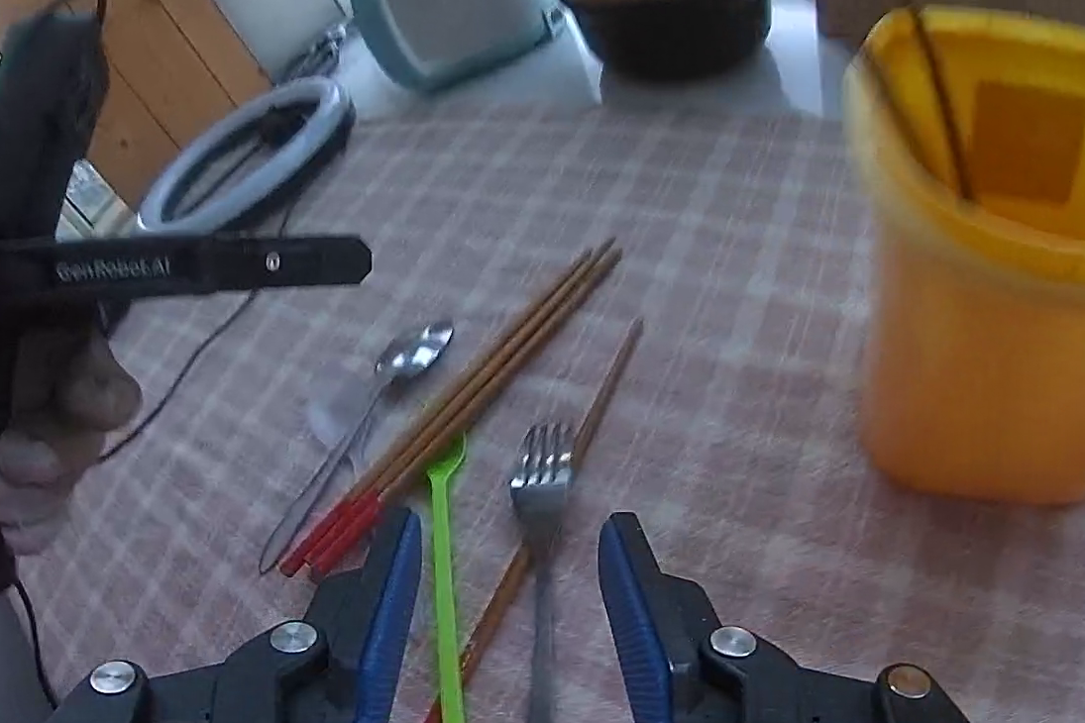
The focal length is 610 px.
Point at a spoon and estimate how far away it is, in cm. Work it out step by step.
Location: (408, 357)
Opposite edges: (270, 533), (435, 321)
Apparent span = √((435 - 270)² + (533 - 321)²) = 269 px
Physical span ≈ 14.5 cm
Distance = focal length · physical span / apparent span = 610 · 14.5 / 269 = 32.9 cm
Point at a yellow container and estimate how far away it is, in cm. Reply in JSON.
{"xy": [987, 401], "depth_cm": 12.9}
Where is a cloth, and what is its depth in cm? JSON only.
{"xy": [866, 584], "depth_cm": 18.1}
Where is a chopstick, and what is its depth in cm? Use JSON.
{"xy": [486, 387], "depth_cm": 28.7}
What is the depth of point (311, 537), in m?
0.265
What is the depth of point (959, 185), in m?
0.171
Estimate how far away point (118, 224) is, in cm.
60.6
